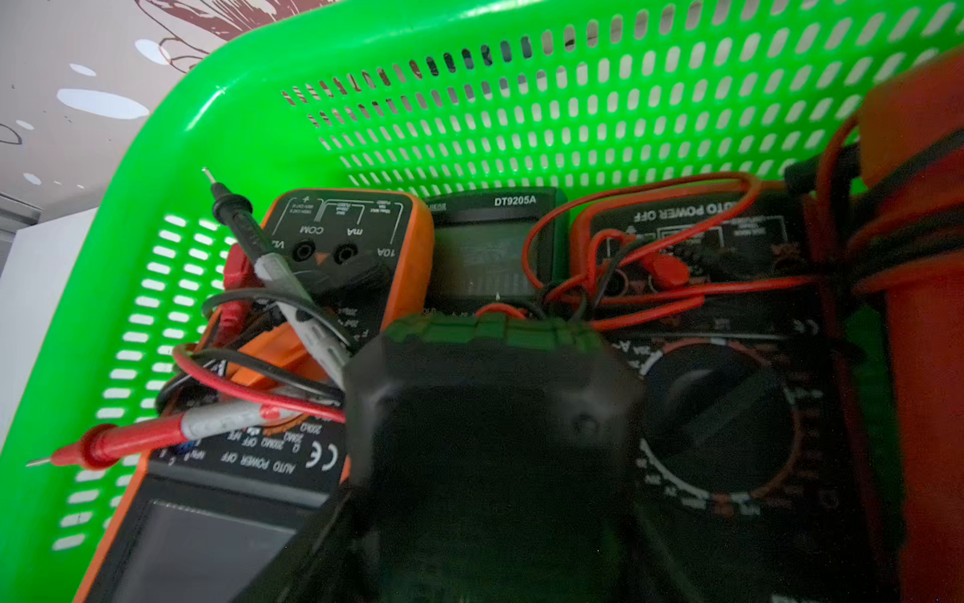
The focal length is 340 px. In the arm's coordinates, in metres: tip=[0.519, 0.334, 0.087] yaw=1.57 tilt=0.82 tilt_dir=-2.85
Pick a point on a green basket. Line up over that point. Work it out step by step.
Green basket: pixel (427, 99)
Going straight down, the gripper lands at: (486, 491)
Gap right in the image ≈ -0.026 m
Gap up in the image ≈ 0.137 m
Image right, in the arm's axes = (cos(yaw), sin(yaw)) = (cos(1.57), sin(1.57)) = (0.001, 1.000)
Image up, in the arm's axes = (-sin(yaw), cos(yaw)) = (-1.000, 0.001)
Move = gap right × image right + gap up × image up = -0.026 × (0.001, 1.000) + 0.137 × (-1.000, 0.001) = (-0.137, -0.026) m
Target = tip + move = (0.519, 0.334) + (-0.137, -0.026) = (0.382, 0.308) m
Distance to move = √((-0.137)² + (-0.026)²) = 0.139 m
Already lined up (within 0.02 m)? 0.139 ≥ 0.02, so no
